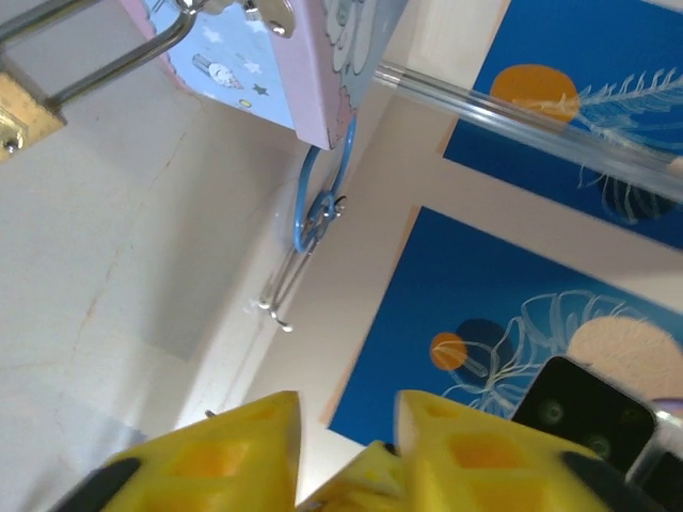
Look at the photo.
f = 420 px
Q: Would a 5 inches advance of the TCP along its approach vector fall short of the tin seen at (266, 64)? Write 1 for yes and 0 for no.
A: 0
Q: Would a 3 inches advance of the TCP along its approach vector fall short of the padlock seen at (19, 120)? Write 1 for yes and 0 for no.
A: 0
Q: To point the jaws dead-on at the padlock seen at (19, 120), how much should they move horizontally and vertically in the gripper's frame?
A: 3.2 inches left, 2.3 inches up
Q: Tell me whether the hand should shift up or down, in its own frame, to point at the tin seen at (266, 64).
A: up
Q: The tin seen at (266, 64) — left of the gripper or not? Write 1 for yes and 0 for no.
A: 1
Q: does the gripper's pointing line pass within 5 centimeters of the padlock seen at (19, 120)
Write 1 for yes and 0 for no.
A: 0
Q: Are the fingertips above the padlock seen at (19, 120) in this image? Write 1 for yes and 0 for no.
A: 0
